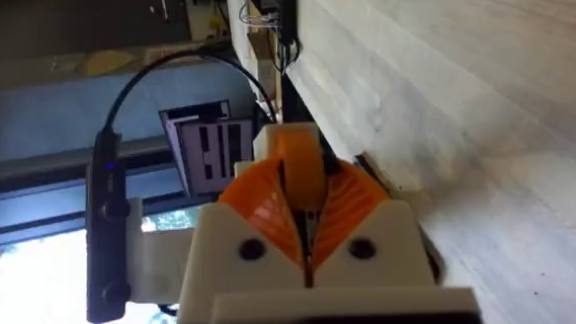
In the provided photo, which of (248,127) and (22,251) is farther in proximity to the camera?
(22,251)

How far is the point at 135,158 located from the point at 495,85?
3410mm

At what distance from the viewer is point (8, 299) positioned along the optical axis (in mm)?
2833

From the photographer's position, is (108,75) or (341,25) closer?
(341,25)

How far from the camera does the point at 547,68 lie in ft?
0.715

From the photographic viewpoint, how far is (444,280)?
0.365m

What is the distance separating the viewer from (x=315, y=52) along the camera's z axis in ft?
2.076

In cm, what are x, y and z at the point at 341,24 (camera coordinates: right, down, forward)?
(7.4, -18.9, 50.3)

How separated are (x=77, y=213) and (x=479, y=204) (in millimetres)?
3595

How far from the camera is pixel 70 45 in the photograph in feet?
11.683

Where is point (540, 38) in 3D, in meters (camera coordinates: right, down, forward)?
(0.154, -0.075, 0.219)

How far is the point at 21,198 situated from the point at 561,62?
3789mm

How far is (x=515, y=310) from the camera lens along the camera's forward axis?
0.278 m

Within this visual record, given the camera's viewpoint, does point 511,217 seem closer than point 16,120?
Yes

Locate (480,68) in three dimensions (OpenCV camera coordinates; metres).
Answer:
(0.143, -0.070, 0.270)

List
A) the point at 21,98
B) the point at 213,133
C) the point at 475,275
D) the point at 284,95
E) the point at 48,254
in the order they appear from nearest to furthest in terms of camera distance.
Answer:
the point at 475,275 → the point at 213,133 → the point at 284,95 → the point at 21,98 → the point at 48,254

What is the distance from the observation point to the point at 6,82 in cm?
277.0

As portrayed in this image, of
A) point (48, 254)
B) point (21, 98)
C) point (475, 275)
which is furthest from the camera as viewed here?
point (48, 254)

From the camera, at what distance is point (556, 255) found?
235mm

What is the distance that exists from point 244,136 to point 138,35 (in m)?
3.095

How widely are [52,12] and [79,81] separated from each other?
63.00 inches

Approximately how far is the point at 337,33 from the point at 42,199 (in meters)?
3.444

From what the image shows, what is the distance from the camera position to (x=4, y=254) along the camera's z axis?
10.024ft
